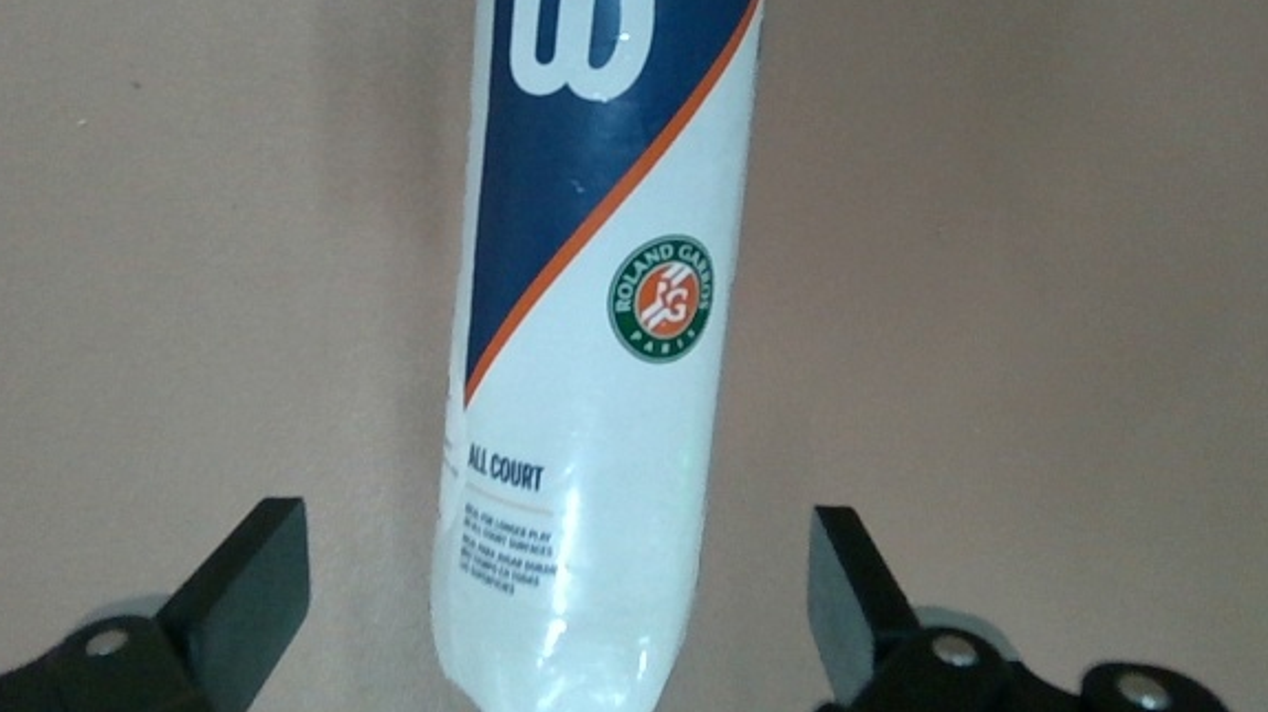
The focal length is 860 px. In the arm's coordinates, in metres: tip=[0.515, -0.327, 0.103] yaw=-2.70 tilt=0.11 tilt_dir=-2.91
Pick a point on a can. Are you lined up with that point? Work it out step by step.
Can: pixel (618, 16)
Spot straight below the gripper: (552, 477)
Error right in the image ≈ 0.017 m
Error up in the image ≈ 0.106 m
Image right, in the arm's axes = (cos(yaw), sin(yaw)) = (cos(-2.70), sin(-2.70)) = (-0.904, -0.427)
Image up, in the arm's axes = (-sin(yaw), cos(yaw)) = (0.427, -0.904)
Move = error right × image right + error up × image up = 0.017 × (-0.904, -0.427) + 0.106 × (0.427, -0.904) = (0.030, -0.103) m
Goal = tip + move = (0.515, -0.327) + (0.030, -0.103) = (0.545, -0.430) m
Length of the move = √(0.030² + (-0.103)²) = 0.107 m
Lined up (within 0.02 m)? 0.107 ≥ 0.02, so no
